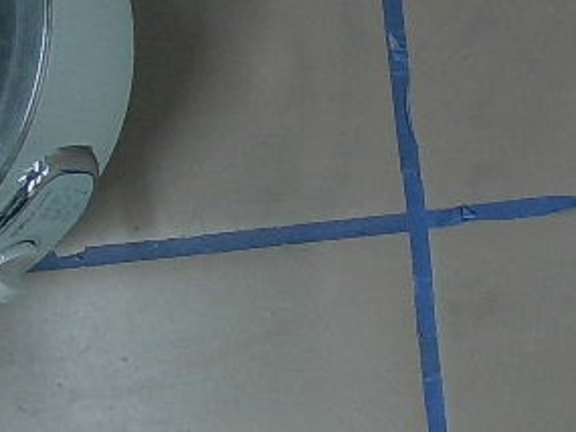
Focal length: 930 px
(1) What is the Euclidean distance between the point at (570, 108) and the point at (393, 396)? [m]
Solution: My estimate is 0.178 meters.
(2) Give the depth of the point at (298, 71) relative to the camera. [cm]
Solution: 48.7 centimeters.
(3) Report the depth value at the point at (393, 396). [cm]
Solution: Around 49.0 centimeters.
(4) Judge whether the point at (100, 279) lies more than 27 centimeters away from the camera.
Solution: Yes
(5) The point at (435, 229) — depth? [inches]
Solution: It's about 19.0 inches away.
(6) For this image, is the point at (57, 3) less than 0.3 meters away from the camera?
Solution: No
